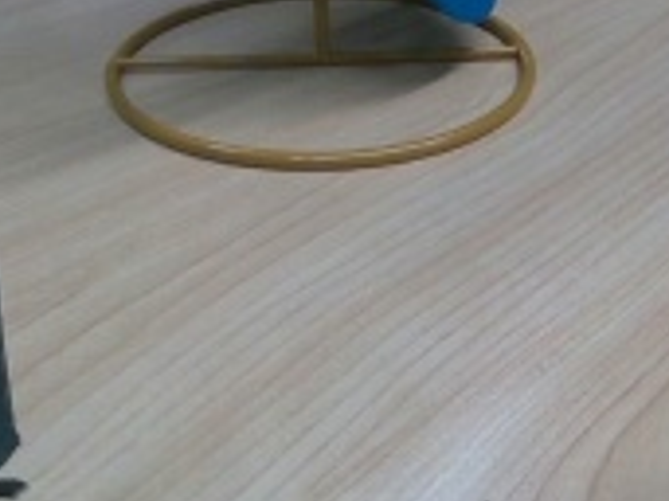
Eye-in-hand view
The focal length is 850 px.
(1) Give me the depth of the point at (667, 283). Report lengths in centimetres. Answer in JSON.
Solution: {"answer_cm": 21.0}
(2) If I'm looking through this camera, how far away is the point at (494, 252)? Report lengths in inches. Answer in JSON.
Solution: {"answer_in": 8.8}
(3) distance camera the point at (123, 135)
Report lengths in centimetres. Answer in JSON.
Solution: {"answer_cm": 28.0}
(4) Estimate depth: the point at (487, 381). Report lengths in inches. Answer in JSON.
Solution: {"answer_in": 7.2}
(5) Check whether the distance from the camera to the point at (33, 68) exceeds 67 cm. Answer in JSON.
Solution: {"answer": false}
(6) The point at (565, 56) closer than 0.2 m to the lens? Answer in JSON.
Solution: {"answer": false}
